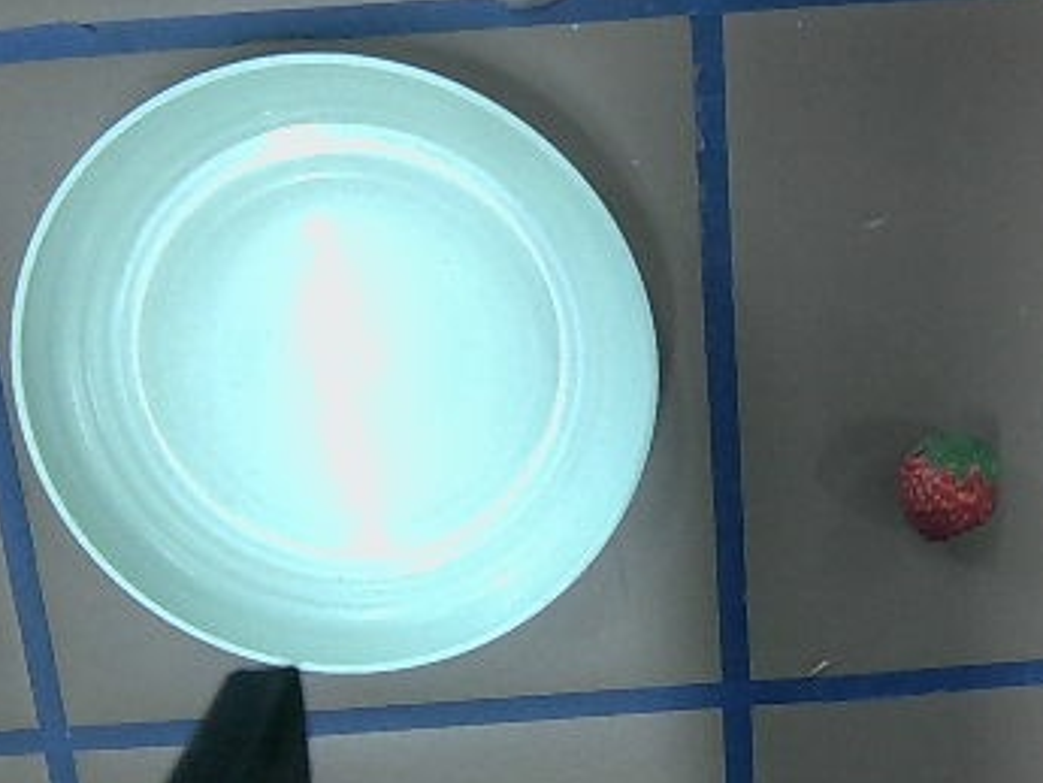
Q1. Suppose the plate located at 340,352 and the small red strawberry located at 950,473 traded containers that were each made to measure. Which would end up with spare room, the small red strawberry located at 950,473 or the plate located at 340,352?
A1. the small red strawberry

Q2. If the plate located at 340,352 and the small red strawberry located at 950,473 were moved into a crowded drawer, which would need the larger clear patch, the small red strawberry located at 950,473 or the plate located at 340,352?
A2. the plate

